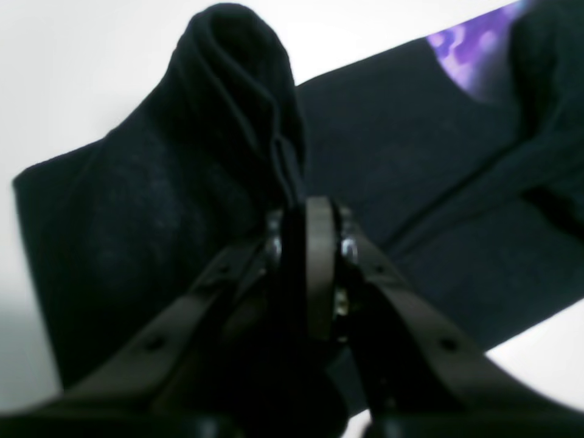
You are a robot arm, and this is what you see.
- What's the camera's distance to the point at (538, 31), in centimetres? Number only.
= 19.3
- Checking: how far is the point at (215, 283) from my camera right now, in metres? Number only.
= 0.080
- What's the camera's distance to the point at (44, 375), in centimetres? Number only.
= 17.3
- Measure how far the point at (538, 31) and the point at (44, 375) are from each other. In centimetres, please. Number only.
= 33.8
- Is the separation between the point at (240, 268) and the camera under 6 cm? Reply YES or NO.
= NO
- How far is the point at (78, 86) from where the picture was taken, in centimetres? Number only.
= 19.8
